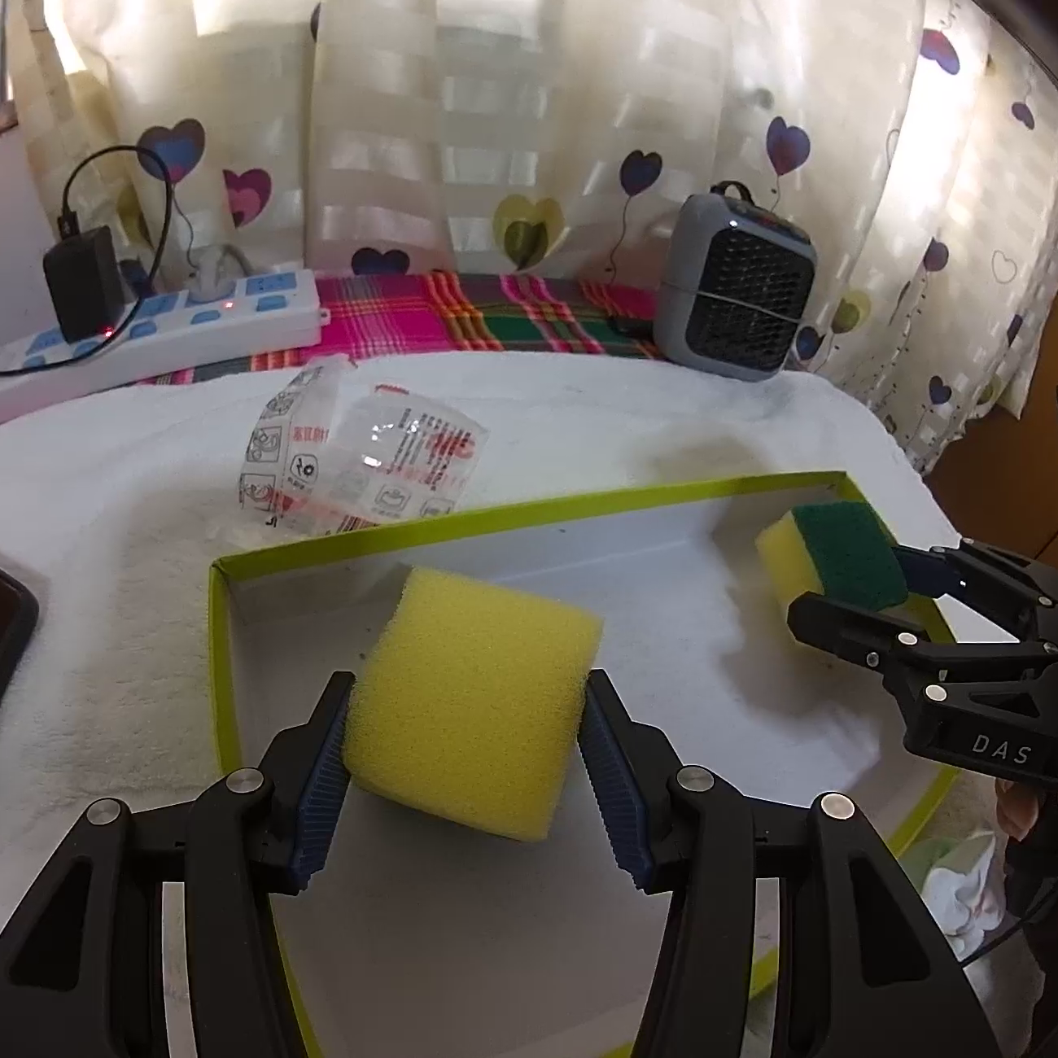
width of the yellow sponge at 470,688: 5.0 centimetres.
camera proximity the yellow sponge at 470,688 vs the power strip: The yellow sponge.
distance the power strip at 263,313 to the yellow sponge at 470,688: 25.3 centimetres.
